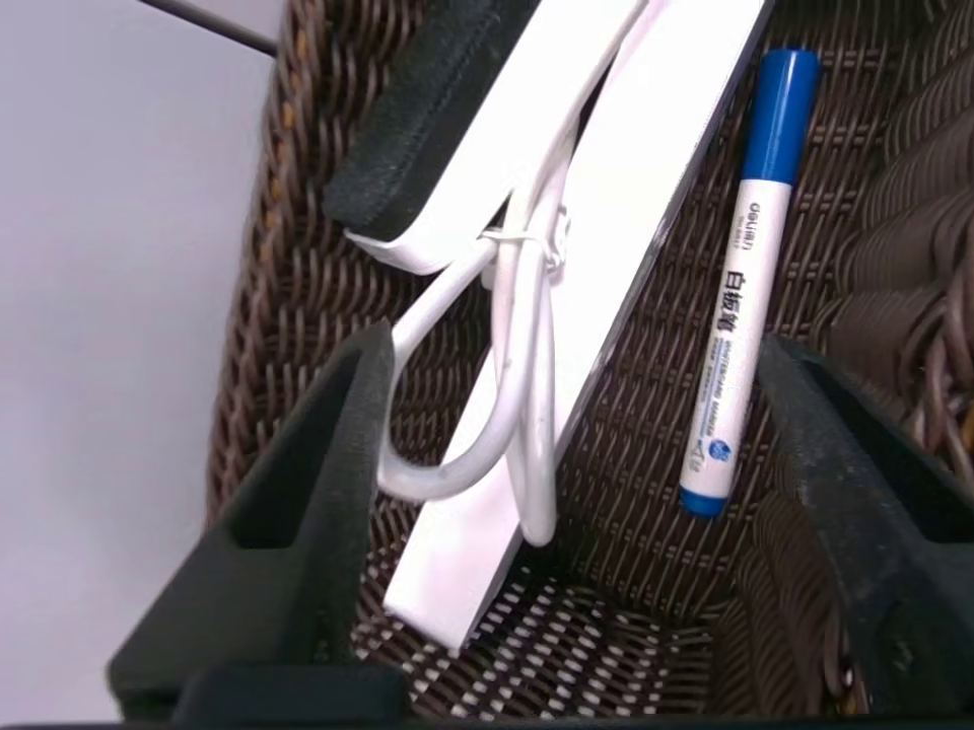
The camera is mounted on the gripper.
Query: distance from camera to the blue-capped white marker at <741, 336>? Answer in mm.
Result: approx. 217 mm
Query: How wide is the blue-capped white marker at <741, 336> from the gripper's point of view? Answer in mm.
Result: approx. 16 mm
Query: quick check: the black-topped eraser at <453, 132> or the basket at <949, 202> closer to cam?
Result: the basket
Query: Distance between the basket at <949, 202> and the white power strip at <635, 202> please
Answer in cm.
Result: approx. 7.3 cm
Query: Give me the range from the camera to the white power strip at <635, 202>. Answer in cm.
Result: approx. 17.6 cm
